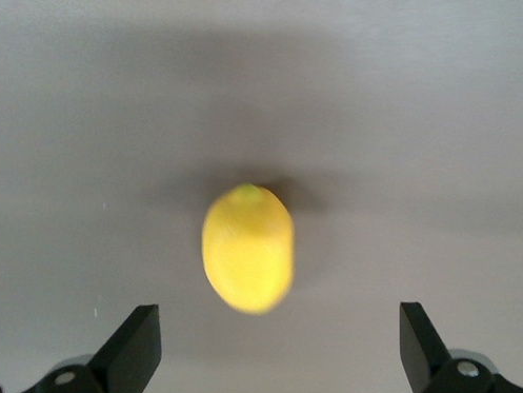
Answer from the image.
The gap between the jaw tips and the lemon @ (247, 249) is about 9 cm.
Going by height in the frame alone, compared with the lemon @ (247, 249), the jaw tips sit lower.
